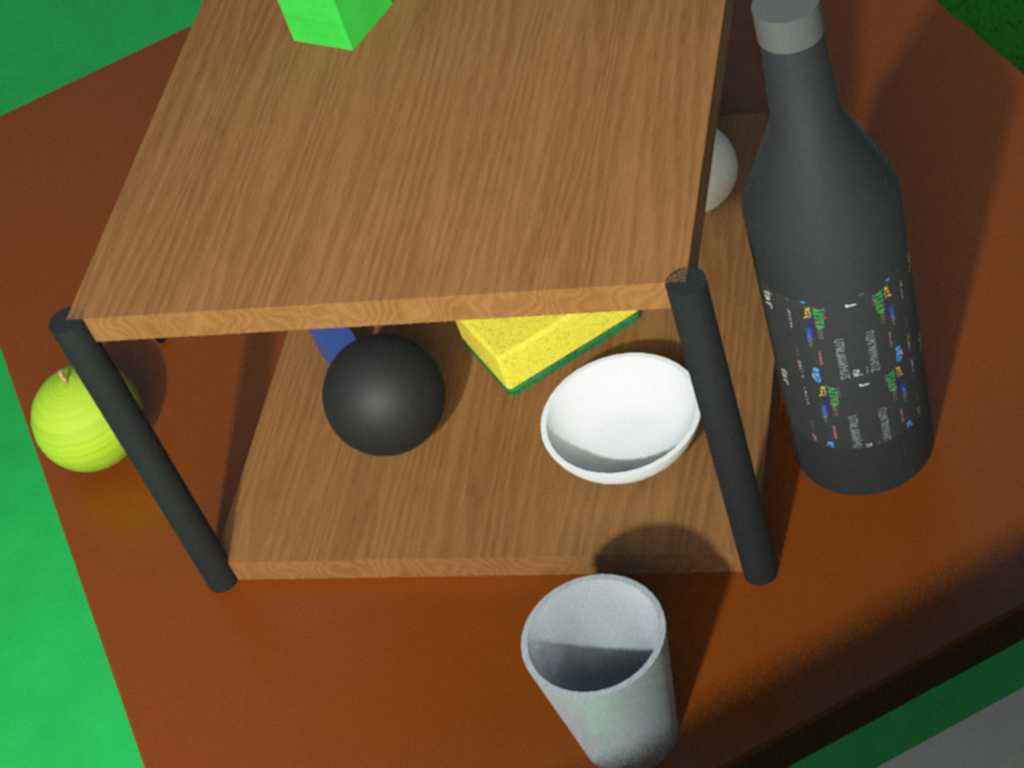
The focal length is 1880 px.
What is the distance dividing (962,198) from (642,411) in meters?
0.250

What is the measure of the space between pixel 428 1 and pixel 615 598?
351 mm

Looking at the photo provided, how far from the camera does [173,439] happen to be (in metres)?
1.176

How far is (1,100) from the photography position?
8.984 ft

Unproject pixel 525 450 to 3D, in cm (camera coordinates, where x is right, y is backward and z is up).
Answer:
(0.8, -107.3, -3.8)

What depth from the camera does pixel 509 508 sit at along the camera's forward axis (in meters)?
1.047

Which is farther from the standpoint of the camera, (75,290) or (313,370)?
(75,290)

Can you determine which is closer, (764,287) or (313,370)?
(764,287)

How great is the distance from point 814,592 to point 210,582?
0.343 meters

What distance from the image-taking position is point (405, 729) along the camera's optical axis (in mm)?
985

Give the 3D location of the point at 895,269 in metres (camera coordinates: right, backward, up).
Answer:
(0.185, -0.909, 0.055)

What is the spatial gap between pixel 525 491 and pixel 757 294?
0.612 ft

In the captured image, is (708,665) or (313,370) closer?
(708,665)

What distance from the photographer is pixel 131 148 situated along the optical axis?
1.395 metres

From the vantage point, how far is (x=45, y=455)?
119.5 cm

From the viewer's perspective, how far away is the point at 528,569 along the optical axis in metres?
1.030

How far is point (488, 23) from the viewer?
1.010 meters

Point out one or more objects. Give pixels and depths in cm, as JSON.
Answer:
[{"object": "ball", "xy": [383, 394], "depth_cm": 104.5}, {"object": "bottle", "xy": [833, 271], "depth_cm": 89.1}]
